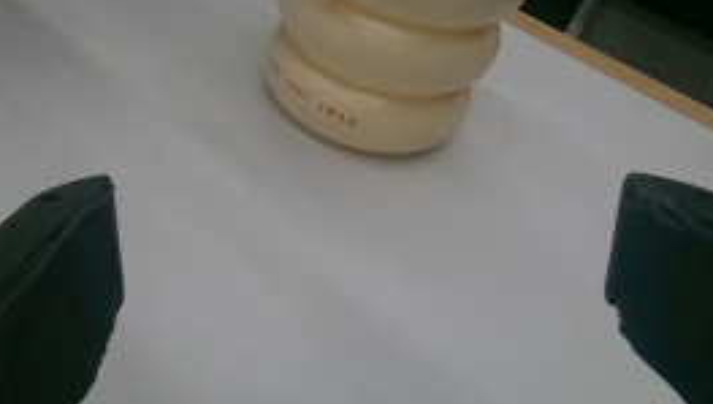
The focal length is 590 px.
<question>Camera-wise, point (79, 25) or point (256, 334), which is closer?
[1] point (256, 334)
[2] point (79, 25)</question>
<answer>1</answer>
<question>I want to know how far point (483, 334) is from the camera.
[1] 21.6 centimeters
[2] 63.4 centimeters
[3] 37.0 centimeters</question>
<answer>1</answer>
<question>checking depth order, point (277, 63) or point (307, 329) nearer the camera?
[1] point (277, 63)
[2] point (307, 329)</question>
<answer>2</answer>
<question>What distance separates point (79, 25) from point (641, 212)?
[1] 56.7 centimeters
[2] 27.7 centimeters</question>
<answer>2</answer>
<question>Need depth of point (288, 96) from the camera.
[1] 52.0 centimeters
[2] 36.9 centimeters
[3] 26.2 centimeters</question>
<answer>3</answer>
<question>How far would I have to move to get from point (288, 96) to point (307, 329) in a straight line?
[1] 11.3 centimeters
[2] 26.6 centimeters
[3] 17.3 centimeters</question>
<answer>1</answer>
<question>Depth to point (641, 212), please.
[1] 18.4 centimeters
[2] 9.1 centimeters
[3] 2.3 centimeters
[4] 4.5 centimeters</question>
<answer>2</answer>
